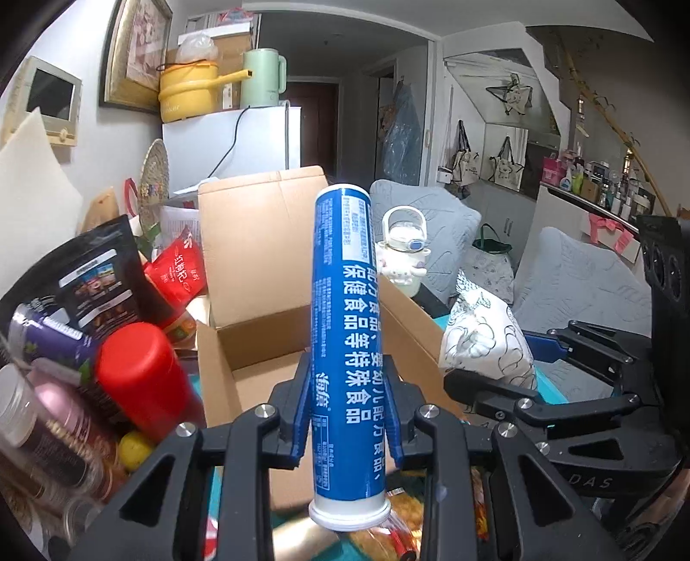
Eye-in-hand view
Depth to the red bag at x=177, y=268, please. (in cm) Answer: Approximately 41.1 cm.
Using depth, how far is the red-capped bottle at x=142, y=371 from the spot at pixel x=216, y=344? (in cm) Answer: Approximately 11.0 cm.
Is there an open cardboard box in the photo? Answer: Yes, there is.
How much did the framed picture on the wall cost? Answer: The photo can't tell us.
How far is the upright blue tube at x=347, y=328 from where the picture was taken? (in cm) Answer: Approximately 9.4 cm.
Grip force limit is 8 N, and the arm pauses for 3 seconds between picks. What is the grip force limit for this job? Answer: 8 N
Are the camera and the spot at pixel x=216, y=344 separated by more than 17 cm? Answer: Yes.
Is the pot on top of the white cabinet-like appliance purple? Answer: No, the pot is yellow.
